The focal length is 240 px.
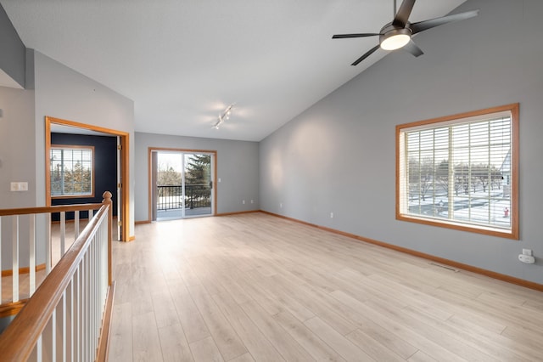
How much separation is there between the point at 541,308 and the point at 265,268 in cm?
289

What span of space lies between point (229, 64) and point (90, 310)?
3.51m

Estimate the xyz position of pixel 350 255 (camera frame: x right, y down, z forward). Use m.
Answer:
(1.27, 1.19, 3.85)

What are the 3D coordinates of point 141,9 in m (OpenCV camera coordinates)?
(-1.39, -1.82, 2.56)

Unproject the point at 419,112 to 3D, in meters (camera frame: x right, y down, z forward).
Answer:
(2.35, -1.08, 3.82)

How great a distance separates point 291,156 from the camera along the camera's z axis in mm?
6641

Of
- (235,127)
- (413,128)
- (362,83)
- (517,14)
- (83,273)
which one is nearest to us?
(83,273)

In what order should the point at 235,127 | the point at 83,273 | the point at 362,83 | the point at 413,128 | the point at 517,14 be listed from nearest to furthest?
the point at 83,273, the point at 517,14, the point at 413,128, the point at 362,83, the point at 235,127

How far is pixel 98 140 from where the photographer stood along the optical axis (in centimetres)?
692

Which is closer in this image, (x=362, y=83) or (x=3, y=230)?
(x=3, y=230)

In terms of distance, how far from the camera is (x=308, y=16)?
3.09m

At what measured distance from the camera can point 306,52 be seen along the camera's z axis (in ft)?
12.4

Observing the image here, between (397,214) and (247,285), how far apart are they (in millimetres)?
2830

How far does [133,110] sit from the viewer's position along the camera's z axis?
183 inches

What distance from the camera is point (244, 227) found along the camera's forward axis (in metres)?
5.90

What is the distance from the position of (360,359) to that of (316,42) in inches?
151

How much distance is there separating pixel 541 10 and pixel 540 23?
131 millimetres

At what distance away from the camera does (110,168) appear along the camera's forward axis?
7102mm

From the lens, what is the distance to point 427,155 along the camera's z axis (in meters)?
3.85

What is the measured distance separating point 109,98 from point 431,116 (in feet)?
17.1

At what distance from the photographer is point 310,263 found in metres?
3.49

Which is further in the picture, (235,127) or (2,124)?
(235,127)
